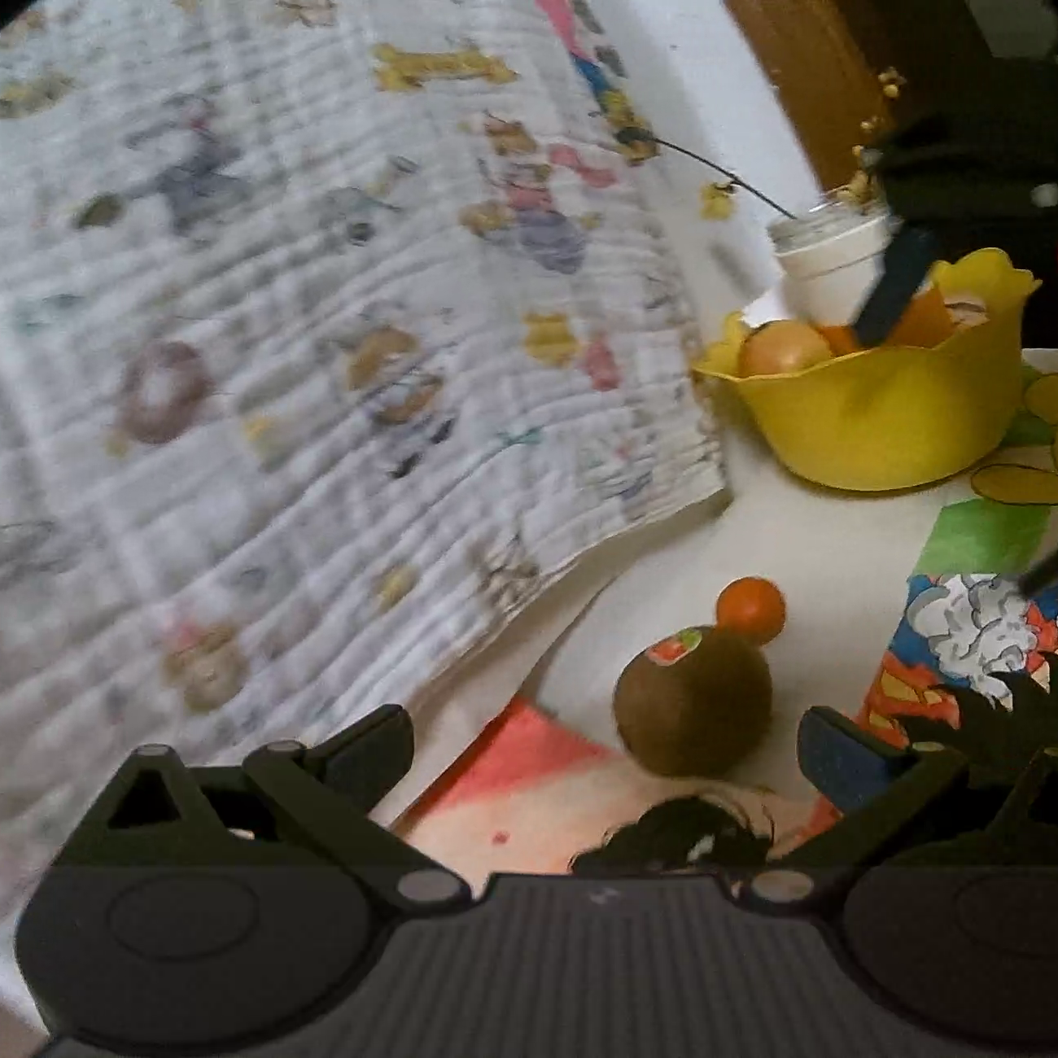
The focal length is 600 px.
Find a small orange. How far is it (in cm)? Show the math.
Position in the image: (751, 607)
Edges: (720, 593), (785, 622)
Span in the image = √((785 − 720)² + (622 − 593)²) = 71 px
Real span ≈ 3.4 cm
Depth = focal length × real span / span in the image = 600 × 3.4 / 71 = 28.7 cm
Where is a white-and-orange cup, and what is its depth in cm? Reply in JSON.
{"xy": [837, 261], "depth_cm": 26.3}
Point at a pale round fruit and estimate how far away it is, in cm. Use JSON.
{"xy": [784, 348], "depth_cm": 30.3}
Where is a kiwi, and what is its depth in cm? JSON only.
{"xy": [694, 701], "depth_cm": 21.4}
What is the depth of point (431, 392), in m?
0.225
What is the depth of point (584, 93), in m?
0.244
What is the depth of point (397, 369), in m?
0.214
